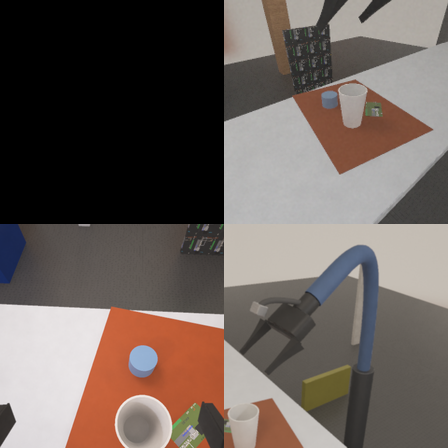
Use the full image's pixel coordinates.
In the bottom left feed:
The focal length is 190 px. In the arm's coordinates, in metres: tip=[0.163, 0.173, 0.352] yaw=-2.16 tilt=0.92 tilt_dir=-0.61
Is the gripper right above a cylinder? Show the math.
Cylinder: at (142, 361)
Spot straight below the gripper: (113, 433)
Gap right in the image: about 0.057 m
Gap up in the image: about 0.128 m
Image right, in the arm's axes = (cos(yaw), sin(yaw)) = (cos(-2.16), sin(-2.16)) = (-0.556, -0.831)
Image up, in the arm's axes = (-sin(yaw), cos(yaw)) = (0.831, -0.556)
Move = gap right * image right + gap up * image up = 0.057 * (-0.556, -0.831) + 0.128 * (0.831, -0.556) = (0.075, -0.119) m
Target = tip + move = (0.163, 0.173) + (0.075, -0.119) = (0.238, 0.054) m
Distance to move = sqrt(0.075^2 + (-0.119)^2) = 0.141 m
Lined up (within 0.02 m)? 0.141 >= 0.02, so no
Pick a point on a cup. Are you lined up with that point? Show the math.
Cup: at (143, 425)
Spot straight below the gripper: (113, 433)
Gap right in the image: about 0.057 m
Gap up in the image: about 0.013 m
Image right, in the arm's axes = (cos(yaw), sin(yaw)) = (cos(-2.16), sin(-2.16)) = (-0.556, -0.831)
Image up, in the arm's axes = (-sin(yaw), cos(yaw)) = (0.831, -0.556)
Move = gap right * image right + gap up * image up = 0.057 * (-0.556, -0.831) + 0.013 * (0.831, -0.556) = (-0.021, -0.055) m
Target = tip + move = (0.163, 0.173) + (-0.021, -0.055) = (0.142, 0.118) m
Distance to move = sqrt((-0.021)^2 + (-0.055)^2) = 0.059 m
Lined up (within 0.02 m)? 0.059 >= 0.02, so no
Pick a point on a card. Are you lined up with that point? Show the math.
Card: at (188, 430)
Spot straight below the gripper: (113, 433)
Gap right in the image: about 0.141 m
Gap up in the image: about 0.003 m
Image right, in the arm's axes = (cos(yaw), sin(yaw)) = (cos(-2.16), sin(-2.16)) = (-0.556, -0.831)
Image up, in the arm's axes = (-sin(yaw), cos(yaw)) = (0.831, -0.556)
Move = gap right * image right + gap up * image up = 0.141 * (-0.556, -0.831) + 0.003 * (0.831, -0.556) = (-0.076, -0.119) m
Target = tip + move = (0.163, 0.173) + (-0.076, -0.119) = (0.087, 0.054) m
Distance to move = sqrt((-0.076)^2 + (-0.119)^2) = 0.141 m
Lined up (within 0.02 m)? 0.141 >= 0.02, so no
